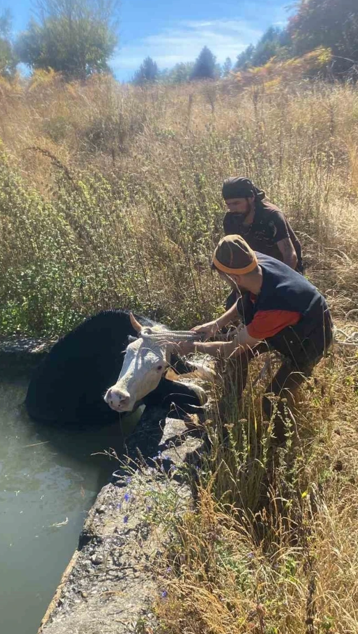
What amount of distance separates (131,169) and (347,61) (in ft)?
25.5

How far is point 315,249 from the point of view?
20.0 feet

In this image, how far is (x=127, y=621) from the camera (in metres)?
2.28

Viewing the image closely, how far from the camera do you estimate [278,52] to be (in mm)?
17422

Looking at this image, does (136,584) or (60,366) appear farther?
(60,366)

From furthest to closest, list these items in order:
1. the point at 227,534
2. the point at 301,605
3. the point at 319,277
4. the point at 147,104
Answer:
1. the point at 147,104
2. the point at 319,277
3. the point at 227,534
4. the point at 301,605

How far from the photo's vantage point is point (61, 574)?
3.12m

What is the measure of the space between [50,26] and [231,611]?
25.3 m

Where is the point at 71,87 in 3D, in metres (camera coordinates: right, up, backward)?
(-2.89, 6.18, -13.65)

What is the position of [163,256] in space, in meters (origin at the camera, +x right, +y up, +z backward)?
(-0.18, 0.73, -6.02)

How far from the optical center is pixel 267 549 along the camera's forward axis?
2670mm

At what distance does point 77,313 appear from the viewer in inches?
225

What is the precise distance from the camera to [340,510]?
2.63 m

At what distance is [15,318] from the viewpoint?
592 cm

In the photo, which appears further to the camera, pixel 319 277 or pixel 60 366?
pixel 319 277

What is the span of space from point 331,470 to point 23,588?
1986mm

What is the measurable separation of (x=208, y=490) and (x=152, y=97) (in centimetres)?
1209

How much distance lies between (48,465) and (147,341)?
1.52m

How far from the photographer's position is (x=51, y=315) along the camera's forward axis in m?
5.83

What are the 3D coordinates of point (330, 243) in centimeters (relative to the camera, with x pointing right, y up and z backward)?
(182, 88, -599)

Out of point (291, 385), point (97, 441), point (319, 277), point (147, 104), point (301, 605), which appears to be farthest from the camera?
point (147, 104)

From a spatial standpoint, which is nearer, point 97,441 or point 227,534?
point 227,534

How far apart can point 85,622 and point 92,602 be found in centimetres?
13
